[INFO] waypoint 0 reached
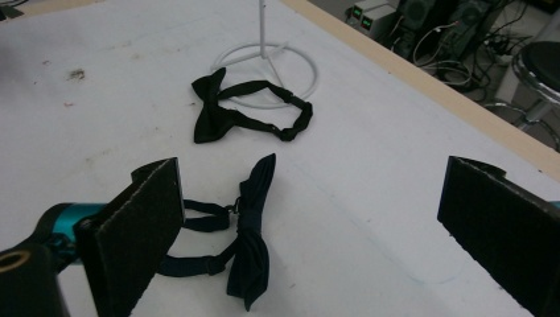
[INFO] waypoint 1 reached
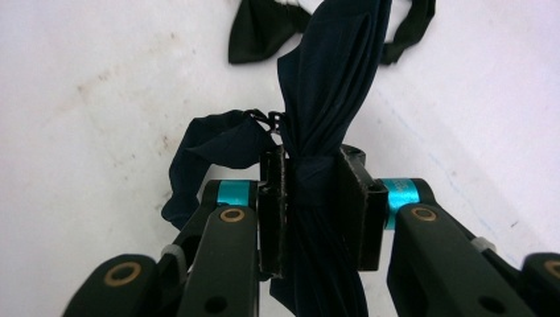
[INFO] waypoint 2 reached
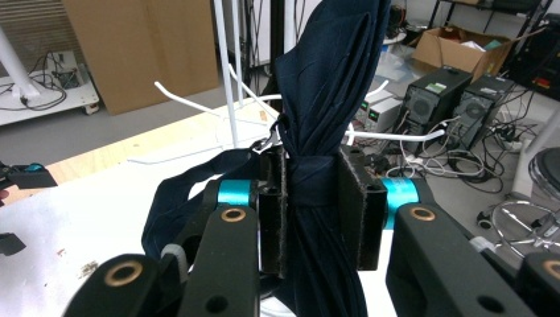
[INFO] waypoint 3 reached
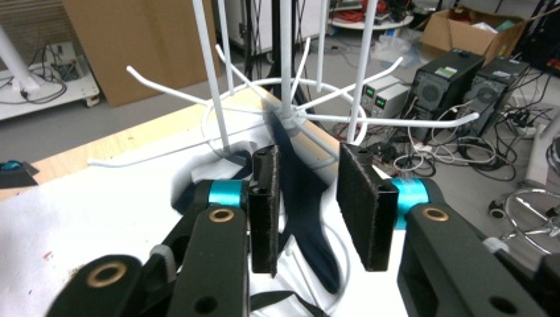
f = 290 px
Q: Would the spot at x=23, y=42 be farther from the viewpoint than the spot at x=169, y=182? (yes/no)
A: Yes.
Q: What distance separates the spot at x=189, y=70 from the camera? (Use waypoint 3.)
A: Roughly 1873 millimeters.
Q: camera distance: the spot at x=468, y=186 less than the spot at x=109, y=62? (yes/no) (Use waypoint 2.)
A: Yes.
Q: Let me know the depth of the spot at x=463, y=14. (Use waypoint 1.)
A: Roughly 184 millimeters.
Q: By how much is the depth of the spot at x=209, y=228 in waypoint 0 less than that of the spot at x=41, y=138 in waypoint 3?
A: 1291 millimeters.
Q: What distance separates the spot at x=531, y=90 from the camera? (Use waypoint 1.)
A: Roughly 168 millimeters.
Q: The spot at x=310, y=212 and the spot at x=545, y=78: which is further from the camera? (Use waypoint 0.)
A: The spot at x=545, y=78.
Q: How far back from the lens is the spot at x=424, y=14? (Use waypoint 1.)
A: Roughly 172 millimeters.
